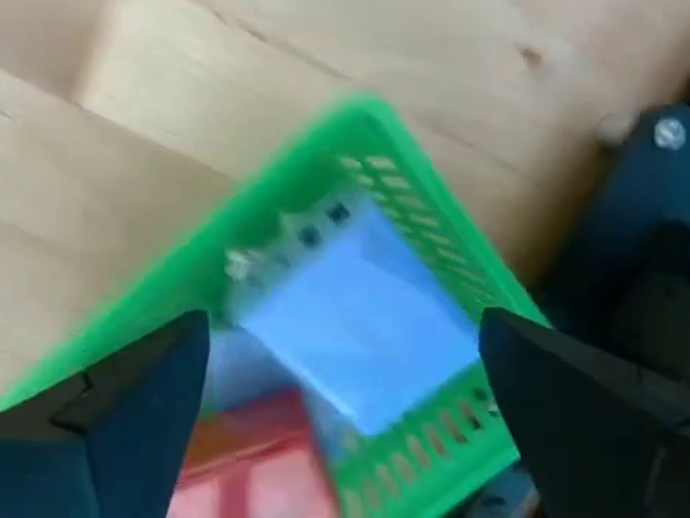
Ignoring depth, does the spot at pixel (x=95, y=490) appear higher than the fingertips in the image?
no

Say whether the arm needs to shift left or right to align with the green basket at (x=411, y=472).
right

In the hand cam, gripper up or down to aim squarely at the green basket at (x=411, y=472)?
down

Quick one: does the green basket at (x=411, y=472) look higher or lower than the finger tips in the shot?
lower

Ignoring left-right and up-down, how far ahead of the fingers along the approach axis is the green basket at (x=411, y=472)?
2.5 cm

